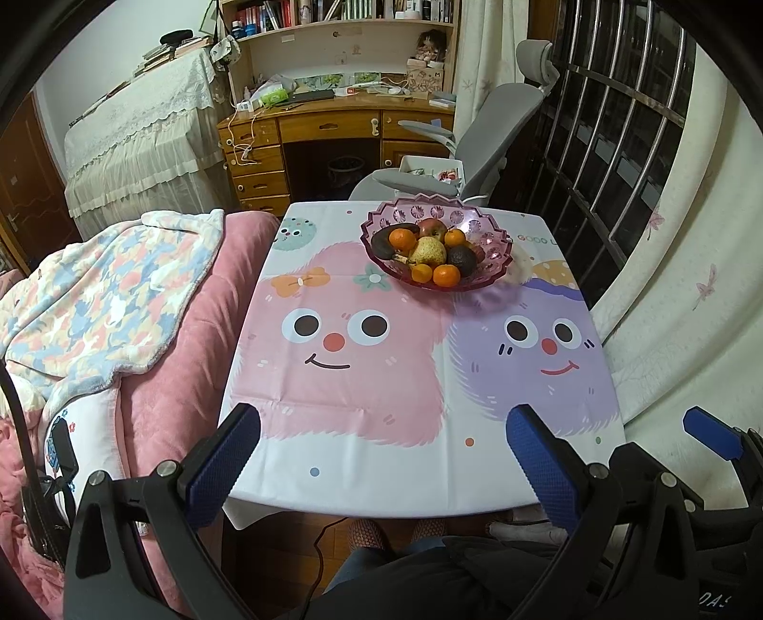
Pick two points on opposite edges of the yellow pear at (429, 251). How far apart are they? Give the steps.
True span ≈ 5.5 cm
Opposite edges: (413, 249), (446, 254)
Span in the image = √((446 - 413)² + (254 - 249)²) = 33 px
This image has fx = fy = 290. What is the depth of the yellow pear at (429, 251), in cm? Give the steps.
Distance = focal length × true span / span in the image = 290 × 5.5 / 33 = 48.3 cm
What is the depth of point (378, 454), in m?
0.360
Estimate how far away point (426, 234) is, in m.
0.524
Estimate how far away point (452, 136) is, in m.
1.036
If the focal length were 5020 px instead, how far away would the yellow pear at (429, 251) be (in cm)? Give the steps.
Distance = focal length × true span / span in the image = 5020 × 5.5 / 33 = 836.7 cm
